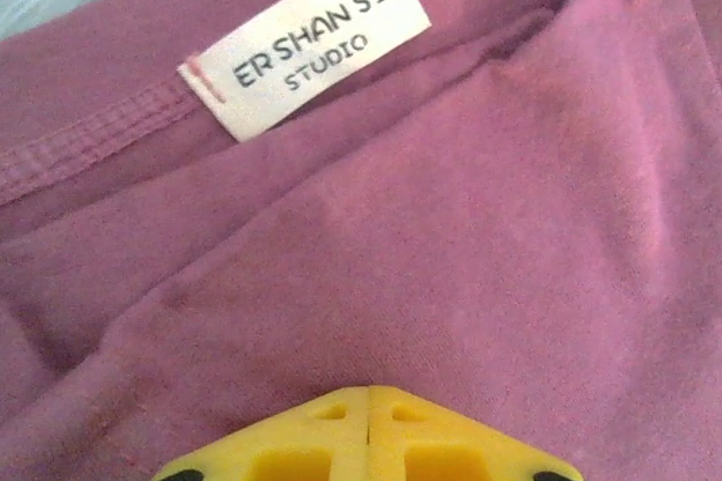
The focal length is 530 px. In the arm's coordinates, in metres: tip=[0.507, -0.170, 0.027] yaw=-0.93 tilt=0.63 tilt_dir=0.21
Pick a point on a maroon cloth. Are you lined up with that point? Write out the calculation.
Maroon cloth: pixel (519, 224)
Where the gripper would land if it went straight down: (364, 416)
Error right in the picture ≈ 0.033 m
Error up in the picture ≈ 0.035 m
Picture right, in the arm's axes = (cos(yaw), sin(yaw)) = (cos(-0.93), sin(-0.93)) = (0.598, -0.802)
Picture up, in the arm's axes = (-sin(yaw), cos(yaw)) = (0.802, 0.598)
Move = error right * picture right + error up * picture up = 0.033 * (0.598, -0.802) + 0.035 * (0.802, 0.598) = (0.048, -0.006) m
Target = tip + move = (0.507, -0.170) + (0.048, -0.006) = (0.555, -0.176) m
Distance to move = sqrt(0.048^2 + (-0.006)^2) = 0.048 m
Lined up (within 0.02 m)? 0.048 >= 0.02, so no
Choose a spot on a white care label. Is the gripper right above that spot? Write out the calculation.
White care label: pixel (357, 11)
Where the gripper would land if it went straight down: (364, 416)
Error right in the picture ≈ -0.002 m
Error up in the picture ≈ 0.074 m
Picture right, in the arm's axes = (cos(yaw), sin(yaw)) = (cos(-0.93), sin(-0.93)) = (0.598, -0.802)
Picture up, in the arm's axes = (-sin(yaw), cos(yaw)) = (0.802, 0.598)
Move = error right * picture right + error up * picture up = -0.002 * (0.598, -0.802) + 0.074 * (0.802, 0.598) = (0.058, 0.046) m
Target = tip + move = (0.507, -0.170) + (0.058, 0.046) = (0.565, -0.124) m
Distance to move = sqrt(0.058^2 + 0.046^2) = 0.074 m
Lined up (within 0.02 m)? 0.074 >= 0.02, so no
